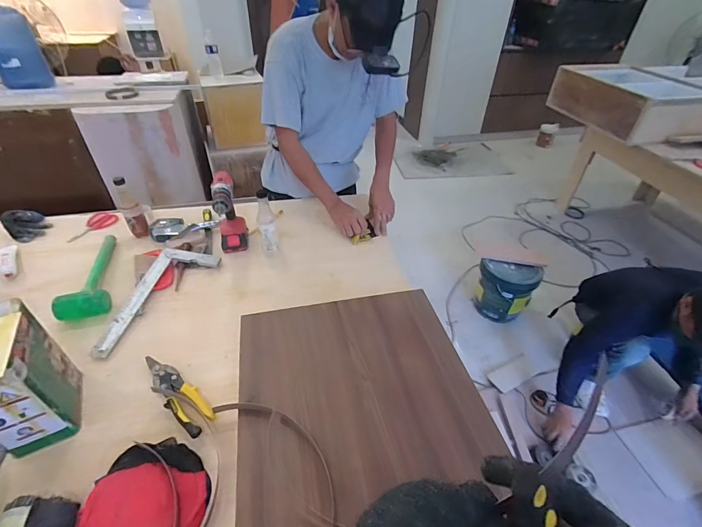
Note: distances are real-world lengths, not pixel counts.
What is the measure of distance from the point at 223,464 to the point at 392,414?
1.007 feet

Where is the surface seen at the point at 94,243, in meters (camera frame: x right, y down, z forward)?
(-0.776, -0.062, 1.065)

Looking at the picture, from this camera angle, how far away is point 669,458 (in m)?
1.269

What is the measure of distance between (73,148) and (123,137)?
0.343m

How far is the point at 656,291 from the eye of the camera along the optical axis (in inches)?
46.71

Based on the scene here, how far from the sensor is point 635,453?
1290mm

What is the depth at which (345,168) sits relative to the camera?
1273mm

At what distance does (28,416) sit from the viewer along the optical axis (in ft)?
1.886

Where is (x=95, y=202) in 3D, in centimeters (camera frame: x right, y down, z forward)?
(-155.0, -37.0, 213.5)

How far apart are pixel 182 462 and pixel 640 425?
1.570 metres

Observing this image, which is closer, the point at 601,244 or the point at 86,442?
the point at 86,442

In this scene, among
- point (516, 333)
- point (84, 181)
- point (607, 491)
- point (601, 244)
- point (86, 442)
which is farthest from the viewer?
point (601, 244)

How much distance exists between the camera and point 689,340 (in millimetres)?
1113

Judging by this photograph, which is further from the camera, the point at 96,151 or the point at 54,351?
the point at 96,151

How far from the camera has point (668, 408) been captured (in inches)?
53.50

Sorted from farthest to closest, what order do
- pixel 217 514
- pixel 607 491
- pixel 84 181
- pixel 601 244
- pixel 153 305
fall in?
pixel 601 244 → pixel 84 181 → pixel 607 491 → pixel 153 305 → pixel 217 514

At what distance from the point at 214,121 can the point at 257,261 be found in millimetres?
1641

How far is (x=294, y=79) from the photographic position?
1010 mm

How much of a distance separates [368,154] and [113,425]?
1.124m

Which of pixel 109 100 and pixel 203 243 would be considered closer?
pixel 203 243

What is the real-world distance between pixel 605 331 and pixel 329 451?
118.6 cm

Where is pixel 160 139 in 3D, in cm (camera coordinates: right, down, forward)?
(-102.1, -66.4, 189.3)

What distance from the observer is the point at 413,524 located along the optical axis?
25.5 cm
